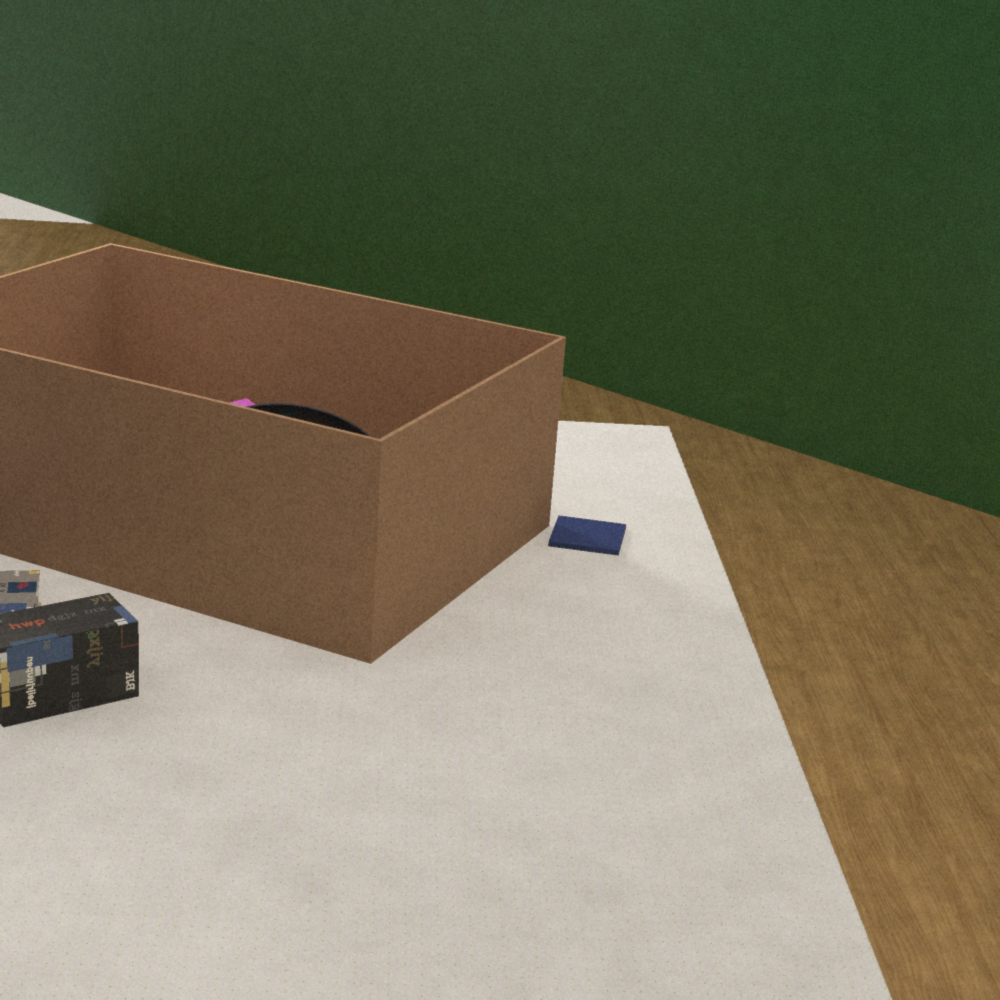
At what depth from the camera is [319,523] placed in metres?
1.625

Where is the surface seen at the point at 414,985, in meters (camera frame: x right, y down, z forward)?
(-0.058, 0.332, 1.216)

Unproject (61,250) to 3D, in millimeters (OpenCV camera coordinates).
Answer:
(-1490, -848, 6047)

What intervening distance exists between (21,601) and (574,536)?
0.609 m

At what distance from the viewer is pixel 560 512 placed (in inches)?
79.78

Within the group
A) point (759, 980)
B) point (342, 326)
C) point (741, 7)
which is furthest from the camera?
point (741, 7)

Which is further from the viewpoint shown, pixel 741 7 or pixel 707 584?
pixel 741 7

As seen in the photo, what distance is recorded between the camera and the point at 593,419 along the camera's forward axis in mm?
4812

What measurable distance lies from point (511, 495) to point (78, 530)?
44.3 centimetres

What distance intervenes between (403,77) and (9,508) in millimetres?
3709

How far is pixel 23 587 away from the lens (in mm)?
1667

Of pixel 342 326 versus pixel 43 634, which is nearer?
pixel 43 634

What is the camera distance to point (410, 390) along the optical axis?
200.7 centimetres

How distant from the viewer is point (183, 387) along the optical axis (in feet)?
7.047

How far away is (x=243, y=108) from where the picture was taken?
18.892ft

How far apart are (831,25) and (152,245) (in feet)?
9.066

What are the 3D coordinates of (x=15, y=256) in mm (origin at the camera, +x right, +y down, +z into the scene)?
(-1616, -812, 5935)

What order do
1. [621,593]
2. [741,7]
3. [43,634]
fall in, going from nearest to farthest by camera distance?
[43,634], [621,593], [741,7]

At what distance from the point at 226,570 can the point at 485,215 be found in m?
3.622

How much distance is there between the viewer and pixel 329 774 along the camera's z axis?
1.463m

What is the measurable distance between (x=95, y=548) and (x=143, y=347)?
0.464 m

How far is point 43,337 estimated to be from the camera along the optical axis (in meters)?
2.054
